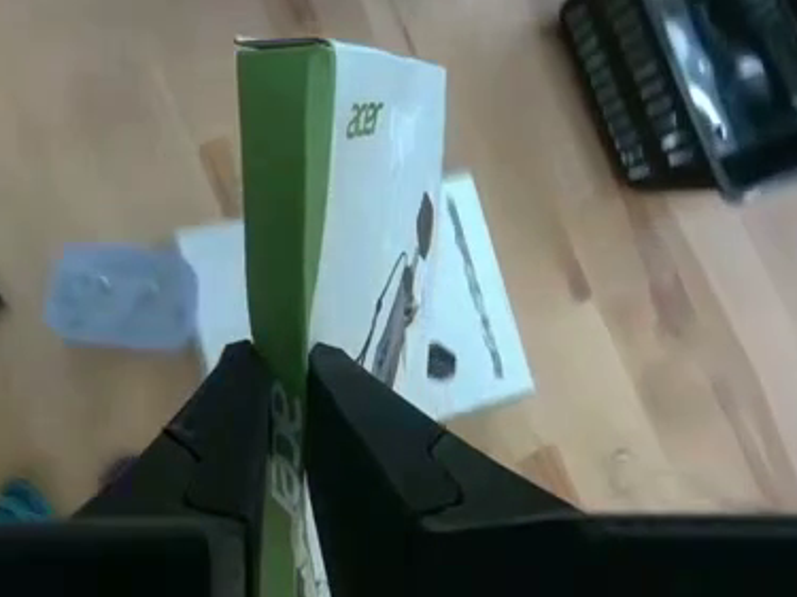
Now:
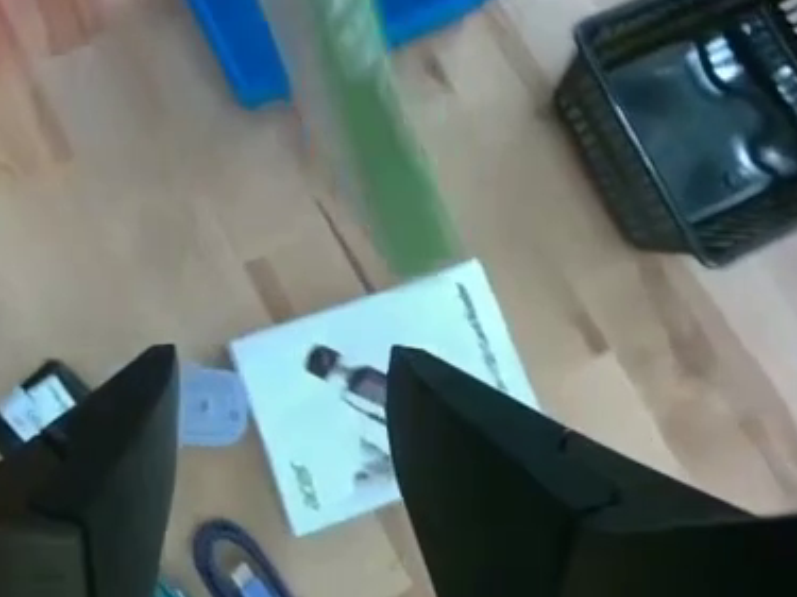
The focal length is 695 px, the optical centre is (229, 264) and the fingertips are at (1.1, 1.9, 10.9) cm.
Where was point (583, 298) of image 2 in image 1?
[571, 241]
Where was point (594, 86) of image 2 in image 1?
out of view
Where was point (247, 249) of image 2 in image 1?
[204, 131]
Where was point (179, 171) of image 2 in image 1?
[134, 22]
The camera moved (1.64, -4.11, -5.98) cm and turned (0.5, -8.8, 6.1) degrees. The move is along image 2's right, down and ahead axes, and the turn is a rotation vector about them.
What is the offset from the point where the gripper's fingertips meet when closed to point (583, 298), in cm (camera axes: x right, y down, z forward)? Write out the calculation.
Match in image 1: (571, 241)
Lens distortion: small
With the camera's turn undone = (571, 241) rotated by (-0.5, 8.8, -6.1) degrees = (711, 200)
Disparity in x = 711 - 583 = 128 px
Pixels from centre = 711 - 229 = 482 px
Depth = (focal length · move right - pixels from centre · move ahead) / disparity = (695 · 1.64 - 482 · (-5.98)) / 128 = (1139.8 - (-2882.36)) / 128 = 4022.16 / 128 = 31.4 cm
Right of the camera = (x - centre x) · depth / focal length = (583 - 229) · 31.4 / 695 = 16.0 cm
Down from the camera = (y - centre y) · depth / focal length = (298 - 264) · 31.4 / 695 = 1.5 cm
From the fingertips = (right, down, depth) - fingertips = (16.0, 1.5, 31.4) - (1.1, 1.9, 10.9) = (14.9, -0.4, 20.5) cm
Would the fingertips close on that exact spot? no
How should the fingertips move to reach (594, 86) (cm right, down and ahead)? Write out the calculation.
Match in image 1: out of view, so can't triangulate
Depth by eye ≈ 28.6 cm
Right of the camera ≈ 15.2 cm
Down from the camera ≈ -7.4 cm
From the fingertips = (right, down, depth) - fingertips = (15.2, -7.4, 28.6) - (1.1, 1.9, 10.9) = (14.1, -9.3, 17.7) cm
Would the fingertips close on that exact spot? no
